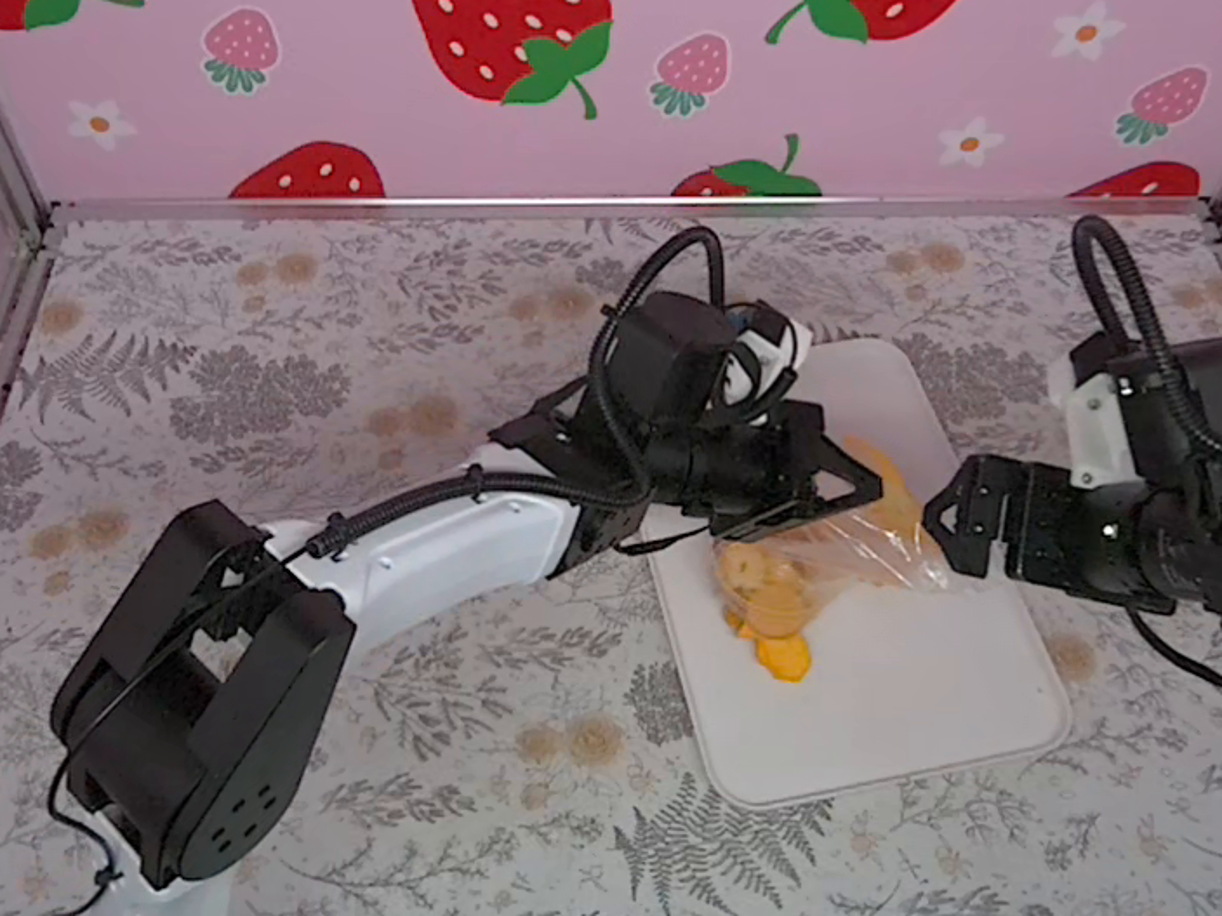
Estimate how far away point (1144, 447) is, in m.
0.610
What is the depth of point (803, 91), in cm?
117.3
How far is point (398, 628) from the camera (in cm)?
58.3
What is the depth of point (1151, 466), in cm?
60.9
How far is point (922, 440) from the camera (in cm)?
106.8
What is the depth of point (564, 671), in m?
0.940
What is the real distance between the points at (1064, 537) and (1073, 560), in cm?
1.3
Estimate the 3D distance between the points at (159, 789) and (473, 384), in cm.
63.7
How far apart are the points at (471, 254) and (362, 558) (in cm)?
68.2
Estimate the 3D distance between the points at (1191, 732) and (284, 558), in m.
0.711
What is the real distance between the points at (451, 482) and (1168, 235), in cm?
90.4
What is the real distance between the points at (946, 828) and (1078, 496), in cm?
30.9
